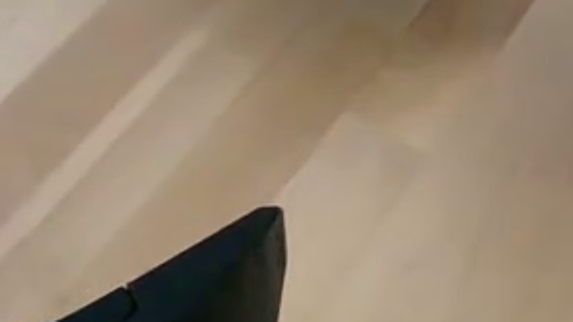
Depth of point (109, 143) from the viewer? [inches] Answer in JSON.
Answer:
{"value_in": 12.8}
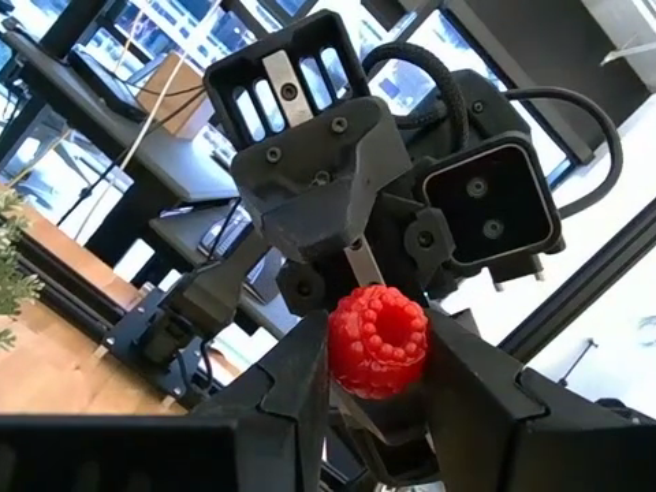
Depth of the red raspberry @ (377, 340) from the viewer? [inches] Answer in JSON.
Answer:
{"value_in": 3.7}
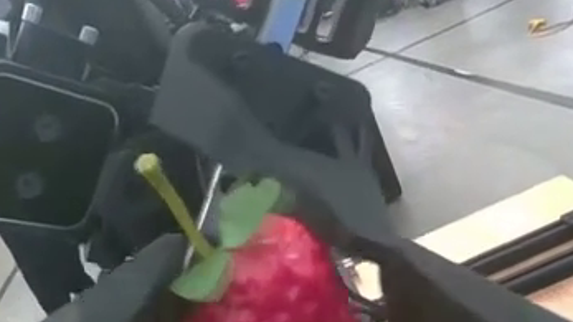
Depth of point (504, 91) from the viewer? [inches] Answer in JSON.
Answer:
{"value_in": 129.3}
